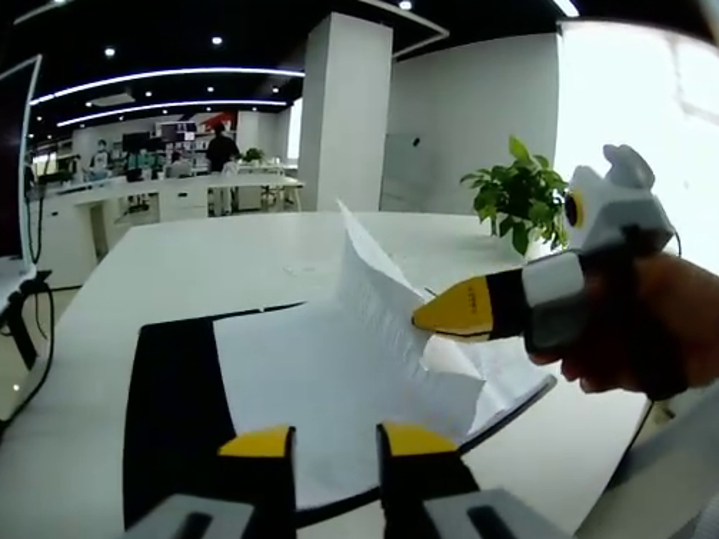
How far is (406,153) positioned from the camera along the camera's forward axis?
3.50 meters

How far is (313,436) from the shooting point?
23.2 centimetres

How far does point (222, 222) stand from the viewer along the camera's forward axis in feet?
3.05

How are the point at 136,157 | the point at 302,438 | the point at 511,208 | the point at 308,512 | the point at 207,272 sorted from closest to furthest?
the point at 308,512
the point at 302,438
the point at 207,272
the point at 511,208
the point at 136,157

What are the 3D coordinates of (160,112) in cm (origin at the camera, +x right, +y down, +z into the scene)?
(-425.9, -358.6, 490.1)

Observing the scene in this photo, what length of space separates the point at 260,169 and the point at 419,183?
2.68 m

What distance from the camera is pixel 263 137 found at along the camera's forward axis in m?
6.29

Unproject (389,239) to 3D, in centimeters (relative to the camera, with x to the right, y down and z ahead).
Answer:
(8.8, -8.9, 88.0)

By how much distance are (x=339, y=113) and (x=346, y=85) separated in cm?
32.2

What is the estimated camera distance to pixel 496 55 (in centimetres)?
230.7

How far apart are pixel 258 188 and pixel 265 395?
492.3cm

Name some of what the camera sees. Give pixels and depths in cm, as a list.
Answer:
- potted plant [519, 196]: 82.0 cm

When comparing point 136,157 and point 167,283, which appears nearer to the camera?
point 167,283

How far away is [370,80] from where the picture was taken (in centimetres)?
267.2

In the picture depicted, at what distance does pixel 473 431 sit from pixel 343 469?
127 millimetres

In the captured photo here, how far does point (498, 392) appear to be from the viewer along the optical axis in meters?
0.29

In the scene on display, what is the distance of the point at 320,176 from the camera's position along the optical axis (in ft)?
9.27

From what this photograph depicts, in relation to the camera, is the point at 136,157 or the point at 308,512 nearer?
the point at 308,512
